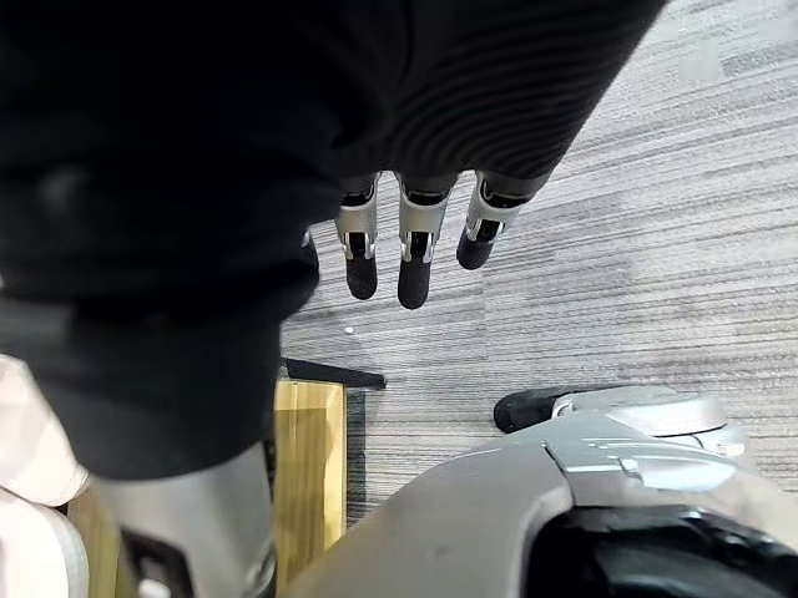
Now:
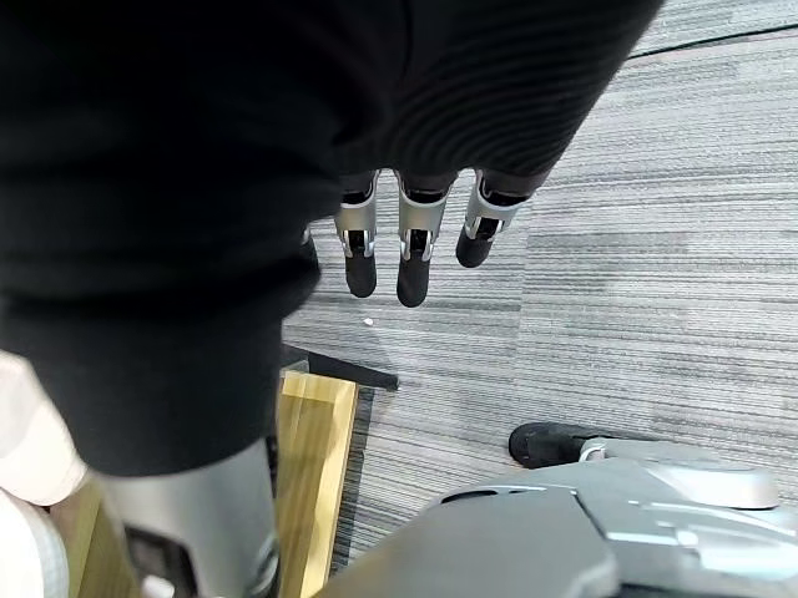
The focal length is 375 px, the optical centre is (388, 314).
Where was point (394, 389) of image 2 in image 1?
[382, 387]
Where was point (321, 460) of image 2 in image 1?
[321, 464]
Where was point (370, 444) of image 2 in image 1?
[369, 443]
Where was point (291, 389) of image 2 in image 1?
[284, 404]
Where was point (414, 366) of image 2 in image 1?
[397, 363]
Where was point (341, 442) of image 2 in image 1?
[337, 444]
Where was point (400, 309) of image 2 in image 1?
[380, 313]
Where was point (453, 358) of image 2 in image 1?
[431, 348]
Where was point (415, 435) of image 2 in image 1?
[409, 426]
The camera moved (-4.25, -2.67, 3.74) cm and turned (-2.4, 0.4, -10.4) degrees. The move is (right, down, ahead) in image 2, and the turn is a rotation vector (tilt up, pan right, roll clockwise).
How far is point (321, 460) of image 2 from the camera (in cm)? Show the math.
Same point in image 1: (321, 464)
Lens distortion: small
Corrected for the turn = (321, 464) rotated by (2.4, -0.4, 10.4) degrees = (295, 432)
Parallax in y = 432 - 460 = -28 px
Pixels from centre = 432 - 314 = 118 px
Depth = (focal length × move down - pixels from centre × move ahead) / parallax = (375 × (-2.67) - 118 × 3.74) / (-28) = (-1001.25 - 441.32) / (-28) = -1442.57 / (-28) = 51.5 cm
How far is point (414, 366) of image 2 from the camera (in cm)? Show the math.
Same point in image 1: (397, 363)
Lens distortion: small
Corrected for the turn = (397, 363) rotated by (2.4, -0.4, 10.4) degrees = (387, 348)
Parallax in x = 387 - 414 = -27 px
Pixels from centre = 387 - 388 = -1 px
Depth = (focal length × move right - pixels from centre × move ahead) / parallax = (375 × (-4.25) - (-1) × 3.74) / (-27) = (-1593.75 - (-3.74)) / (-27) = -1590.01 / (-27) = 58.9 cm
